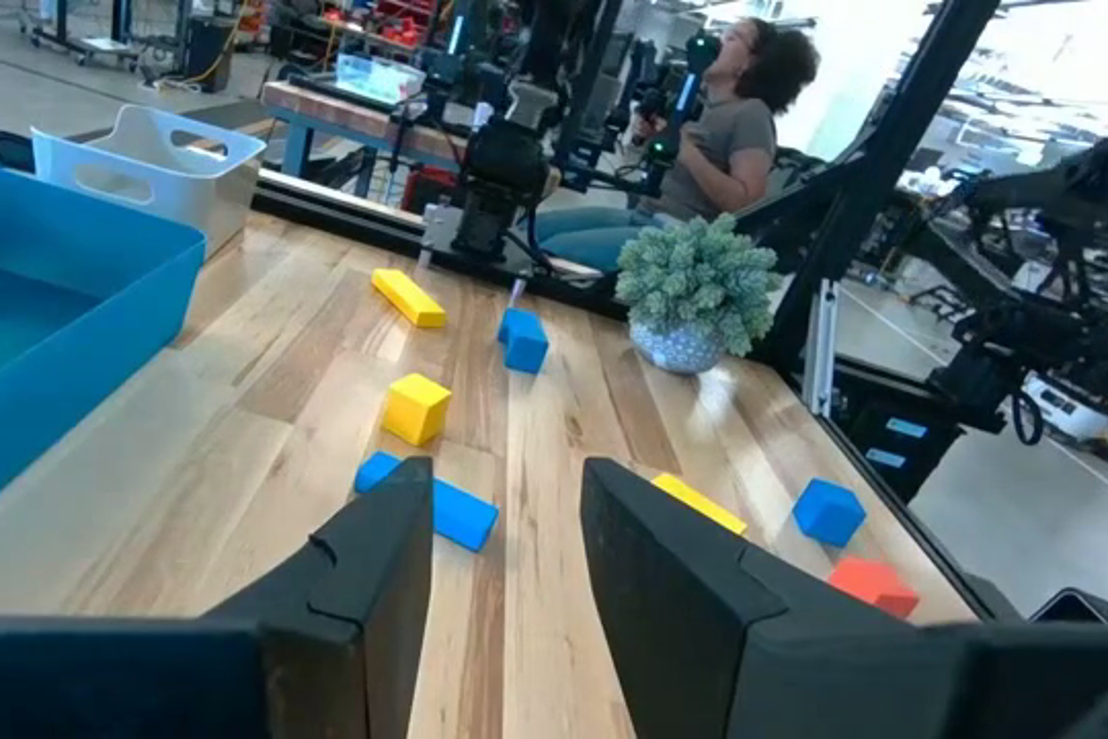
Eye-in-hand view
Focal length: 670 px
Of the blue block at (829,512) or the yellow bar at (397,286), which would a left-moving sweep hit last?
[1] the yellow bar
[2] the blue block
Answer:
1
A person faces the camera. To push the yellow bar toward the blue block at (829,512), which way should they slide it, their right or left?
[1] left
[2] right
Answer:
1
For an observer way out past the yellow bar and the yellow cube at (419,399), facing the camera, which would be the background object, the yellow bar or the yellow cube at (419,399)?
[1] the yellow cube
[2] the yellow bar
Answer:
1
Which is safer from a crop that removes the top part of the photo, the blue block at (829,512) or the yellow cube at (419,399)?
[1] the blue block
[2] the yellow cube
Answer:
1
